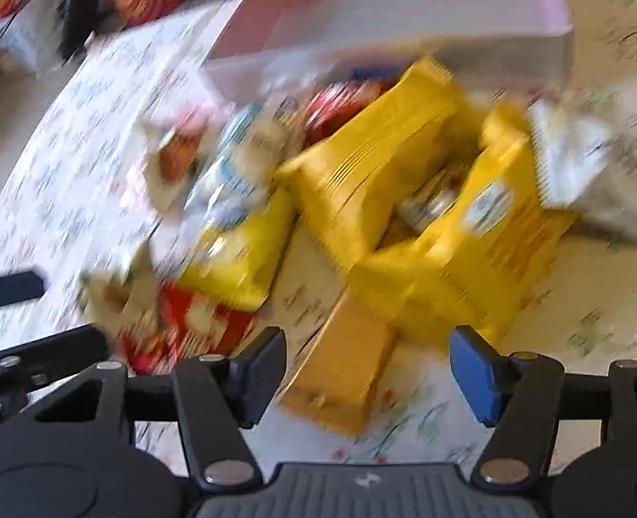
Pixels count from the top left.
Prompt: For the silver-white crimped sachet at [590, 184] and the long golden-orange foil bar at [345, 366], whose distance to the camera is larger?
Response: The long golden-orange foil bar sits farther back.

Prompt: between point [300, 112] and point [178, 112] which is further from camera
Response: The more distant is point [178, 112].

Prompt: Work out how far point [206, 115] is from the camera's viewpoint. Roughly is fine.
Response: Approximately 37 centimetres.

